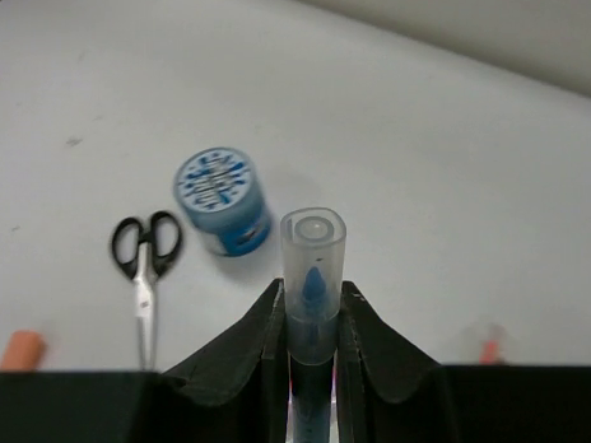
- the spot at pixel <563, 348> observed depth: 353 millimetres.
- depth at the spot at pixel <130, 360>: 397 millimetres.
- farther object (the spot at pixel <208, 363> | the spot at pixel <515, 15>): The spot at pixel <515, 15>.
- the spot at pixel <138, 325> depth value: 409 millimetres.
